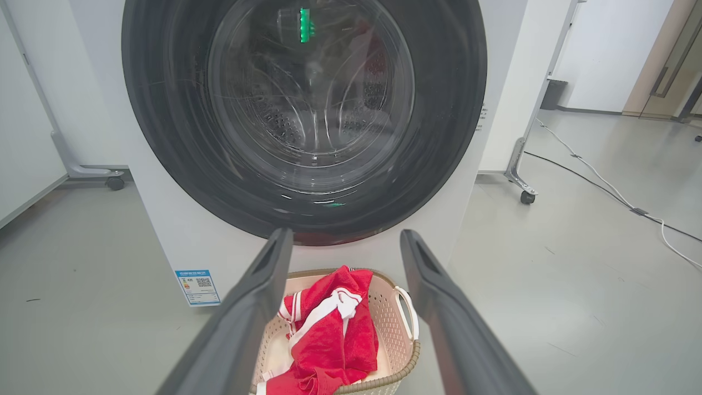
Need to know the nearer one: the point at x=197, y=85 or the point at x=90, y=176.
The point at x=197, y=85.

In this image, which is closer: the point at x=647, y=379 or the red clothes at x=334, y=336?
The red clothes at x=334, y=336.

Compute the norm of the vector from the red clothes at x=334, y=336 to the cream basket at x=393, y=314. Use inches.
Approx. 5 inches.

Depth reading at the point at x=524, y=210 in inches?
Approx. 42 inches.

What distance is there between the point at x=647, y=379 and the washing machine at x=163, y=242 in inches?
Approx. 40 inches.

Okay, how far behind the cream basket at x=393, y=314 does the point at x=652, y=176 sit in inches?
Approx. 38 inches.

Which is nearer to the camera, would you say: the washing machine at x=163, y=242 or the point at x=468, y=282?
The washing machine at x=163, y=242.

